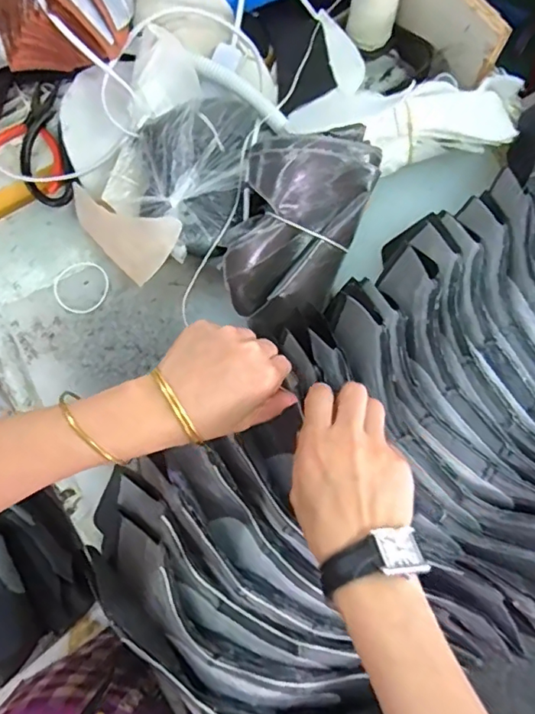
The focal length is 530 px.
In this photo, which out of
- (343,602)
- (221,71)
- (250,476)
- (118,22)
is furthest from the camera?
(221,71)

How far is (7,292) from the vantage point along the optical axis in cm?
51.5

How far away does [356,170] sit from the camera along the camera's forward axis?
17.14 inches

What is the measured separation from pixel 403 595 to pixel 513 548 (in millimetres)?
147

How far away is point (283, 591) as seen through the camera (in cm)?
38.5

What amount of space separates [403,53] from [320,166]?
237 millimetres

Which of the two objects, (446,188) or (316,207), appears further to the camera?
(446,188)

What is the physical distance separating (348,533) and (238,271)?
23.7cm

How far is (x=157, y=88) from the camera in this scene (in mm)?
498

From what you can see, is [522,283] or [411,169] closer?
[522,283]

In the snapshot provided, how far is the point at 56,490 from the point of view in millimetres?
481

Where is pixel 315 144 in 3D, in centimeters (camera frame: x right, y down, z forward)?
(3.8, -17.1, 43.0)

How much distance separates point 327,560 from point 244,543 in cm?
11.4

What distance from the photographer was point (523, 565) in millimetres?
399

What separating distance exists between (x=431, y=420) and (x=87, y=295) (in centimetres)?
31.7

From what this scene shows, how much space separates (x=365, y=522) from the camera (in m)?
0.32

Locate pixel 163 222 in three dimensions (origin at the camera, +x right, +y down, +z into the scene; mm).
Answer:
(-88, -114, 449)

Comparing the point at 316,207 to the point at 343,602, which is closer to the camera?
the point at 343,602

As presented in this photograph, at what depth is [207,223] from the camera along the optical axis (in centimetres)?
46.2

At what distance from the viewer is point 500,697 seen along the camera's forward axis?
427 millimetres

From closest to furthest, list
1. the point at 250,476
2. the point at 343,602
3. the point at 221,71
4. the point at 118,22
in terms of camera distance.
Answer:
1. the point at 343,602
2. the point at 250,476
3. the point at 118,22
4. the point at 221,71

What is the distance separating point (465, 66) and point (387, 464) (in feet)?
1.34

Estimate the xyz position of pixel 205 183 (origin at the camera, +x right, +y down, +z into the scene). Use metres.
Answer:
(-0.055, -0.153, 0.469)
